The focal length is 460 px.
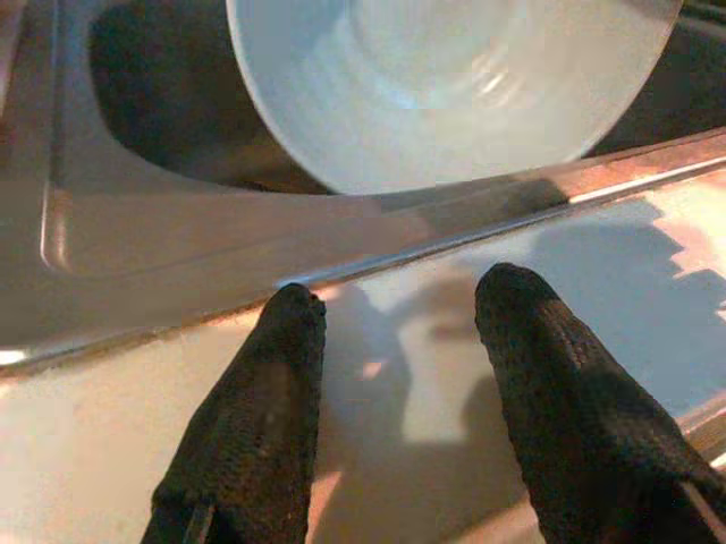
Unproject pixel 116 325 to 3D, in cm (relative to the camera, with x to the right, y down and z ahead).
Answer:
(-6.2, 1.2, 11.6)

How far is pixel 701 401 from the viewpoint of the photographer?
11.7cm

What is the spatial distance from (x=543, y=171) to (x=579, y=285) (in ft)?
0.204

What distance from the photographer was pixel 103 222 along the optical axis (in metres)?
0.146

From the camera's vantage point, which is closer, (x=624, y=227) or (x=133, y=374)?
(x=133, y=374)

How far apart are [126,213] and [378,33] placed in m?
0.123

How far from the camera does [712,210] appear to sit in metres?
0.176

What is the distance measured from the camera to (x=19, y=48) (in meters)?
0.253

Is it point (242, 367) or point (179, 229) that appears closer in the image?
point (242, 367)

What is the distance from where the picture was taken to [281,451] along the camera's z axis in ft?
0.209

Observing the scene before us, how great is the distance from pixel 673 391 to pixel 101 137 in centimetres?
21.8

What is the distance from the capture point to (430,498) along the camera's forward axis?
0.095 m

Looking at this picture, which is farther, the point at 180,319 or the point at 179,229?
the point at 179,229

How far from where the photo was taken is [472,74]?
21.1 cm

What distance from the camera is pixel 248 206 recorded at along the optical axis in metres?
0.156

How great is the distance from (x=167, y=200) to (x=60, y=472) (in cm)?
9.2

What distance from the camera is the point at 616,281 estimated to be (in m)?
0.146

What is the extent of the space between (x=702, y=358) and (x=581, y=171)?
3.48 inches

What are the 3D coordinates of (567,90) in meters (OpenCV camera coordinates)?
(0.096, -0.086, 0.209)

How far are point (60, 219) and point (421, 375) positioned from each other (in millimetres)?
123

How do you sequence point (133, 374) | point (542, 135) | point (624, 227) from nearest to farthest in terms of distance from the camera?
point (133, 374) → point (624, 227) → point (542, 135)

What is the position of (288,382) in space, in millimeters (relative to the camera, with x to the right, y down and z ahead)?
(-11, 16, 70)

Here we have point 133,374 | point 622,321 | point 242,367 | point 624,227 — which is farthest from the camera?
point 624,227
